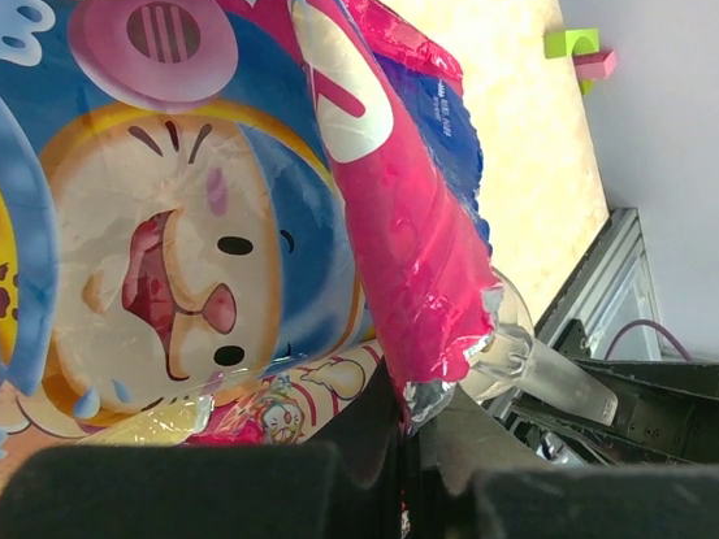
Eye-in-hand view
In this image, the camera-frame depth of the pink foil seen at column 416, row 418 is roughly 9.1 centimetres.
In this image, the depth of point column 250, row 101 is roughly 14.2 centimetres.
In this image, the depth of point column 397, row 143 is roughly 9.9 centimetres.
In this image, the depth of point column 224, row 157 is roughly 14.6 centimetres.
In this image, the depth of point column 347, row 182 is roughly 9.8 centimetres.
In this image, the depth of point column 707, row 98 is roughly 61.9 centimetres.
